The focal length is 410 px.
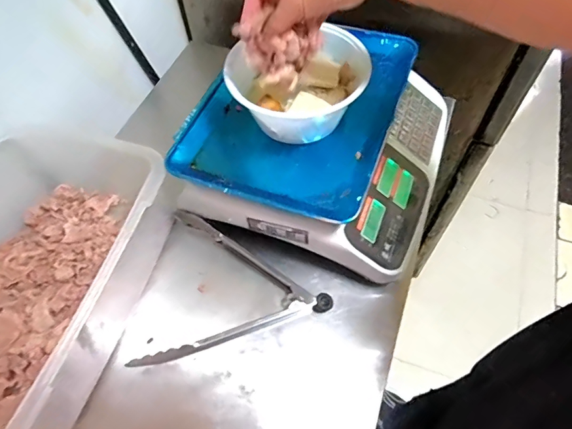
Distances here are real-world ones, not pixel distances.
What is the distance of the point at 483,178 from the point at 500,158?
140mm

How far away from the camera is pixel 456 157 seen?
96.0cm

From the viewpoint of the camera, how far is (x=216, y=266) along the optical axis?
0.547 metres

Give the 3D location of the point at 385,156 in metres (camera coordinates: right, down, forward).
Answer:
(0.132, -0.077, 0.550)

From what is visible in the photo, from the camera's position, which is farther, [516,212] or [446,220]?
[516,212]

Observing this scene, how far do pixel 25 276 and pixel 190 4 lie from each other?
59.7 centimetres

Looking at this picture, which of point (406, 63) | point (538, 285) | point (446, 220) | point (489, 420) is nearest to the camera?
point (489, 420)

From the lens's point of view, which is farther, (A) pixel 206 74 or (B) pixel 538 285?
(B) pixel 538 285

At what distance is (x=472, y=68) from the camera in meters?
0.780

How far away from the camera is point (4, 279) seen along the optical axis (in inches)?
20.83

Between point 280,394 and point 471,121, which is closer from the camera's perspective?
point 280,394

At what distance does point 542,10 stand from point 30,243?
63.6 centimetres

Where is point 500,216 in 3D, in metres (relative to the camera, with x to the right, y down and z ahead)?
(0.922, 0.007, 1.777)

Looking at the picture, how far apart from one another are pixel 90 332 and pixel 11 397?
104 mm

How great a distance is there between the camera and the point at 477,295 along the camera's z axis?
1.602 m

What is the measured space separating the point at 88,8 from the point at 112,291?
1.506 feet

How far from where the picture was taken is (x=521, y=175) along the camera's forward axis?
1859mm

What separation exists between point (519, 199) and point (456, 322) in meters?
0.672

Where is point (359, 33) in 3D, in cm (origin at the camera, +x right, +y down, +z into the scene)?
(10.9, -26.7, 60.9)

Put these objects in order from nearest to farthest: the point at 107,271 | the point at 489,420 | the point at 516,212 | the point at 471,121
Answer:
the point at 489,420 < the point at 107,271 < the point at 471,121 < the point at 516,212

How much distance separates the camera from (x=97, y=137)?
511mm

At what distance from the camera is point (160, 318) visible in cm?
51.9

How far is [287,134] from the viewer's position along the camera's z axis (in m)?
0.503
